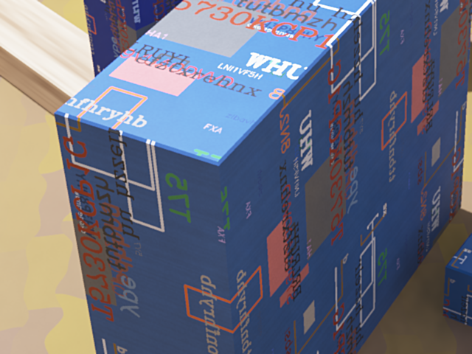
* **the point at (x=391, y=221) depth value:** 0.54 meters.
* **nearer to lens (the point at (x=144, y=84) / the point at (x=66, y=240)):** The point at (x=144, y=84).
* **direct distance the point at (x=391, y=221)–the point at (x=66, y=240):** 0.16 meters.
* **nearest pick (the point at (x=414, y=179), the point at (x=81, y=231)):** The point at (x=81, y=231).
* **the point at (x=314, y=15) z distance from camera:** 0.45 meters.
